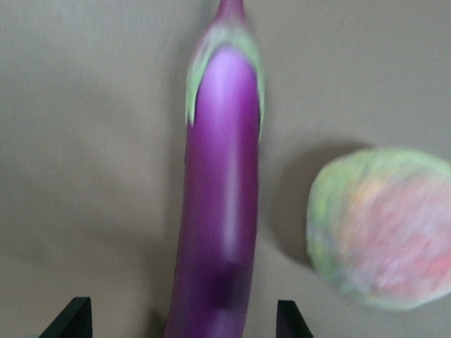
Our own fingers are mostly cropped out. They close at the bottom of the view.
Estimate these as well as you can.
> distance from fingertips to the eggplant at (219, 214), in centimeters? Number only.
5.7
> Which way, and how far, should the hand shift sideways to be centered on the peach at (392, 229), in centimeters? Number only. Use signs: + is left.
-8.4
